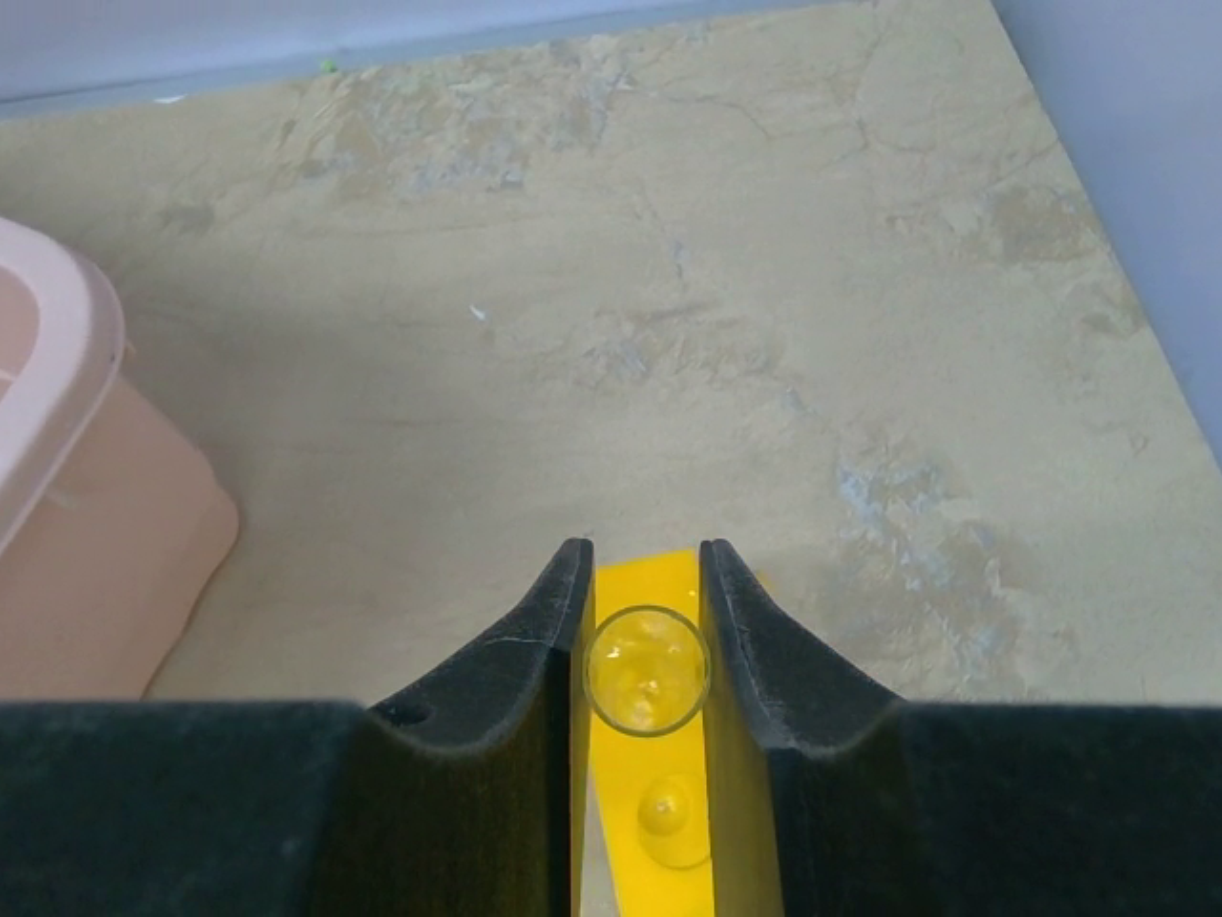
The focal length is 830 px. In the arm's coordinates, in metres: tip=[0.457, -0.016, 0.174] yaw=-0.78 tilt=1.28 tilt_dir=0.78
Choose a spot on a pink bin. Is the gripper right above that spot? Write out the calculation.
Pink bin: at (37, 610)
Spot straight below the gripper: (639, 684)
Offset right in the image ≈ -0.151 m
Offset up in the image ≈ 0.004 m
Image right, in the arm's axes = (cos(yaw), sin(yaw)) = (cos(-0.78), sin(-0.78)) = (0.711, -0.703)
Image up, in the arm's axes = (-sin(yaw), cos(yaw)) = (0.703, 0.711)
Move = offset right · image right + offset up · image up = -0.151 · (0.711, -0.703) + 0.004 · (0.703, 0.711) = (-0.105, 0.109) m
Goal = tip + move = (0.457, -0.016) + (-0.105, 0.109) = (0.352, 0.093) m
Distance to move = √((-0.105)² + 0.109²) = 0.151 m
Lined up (within 0.02 m)? 0.151 ≥ 0.02, so no
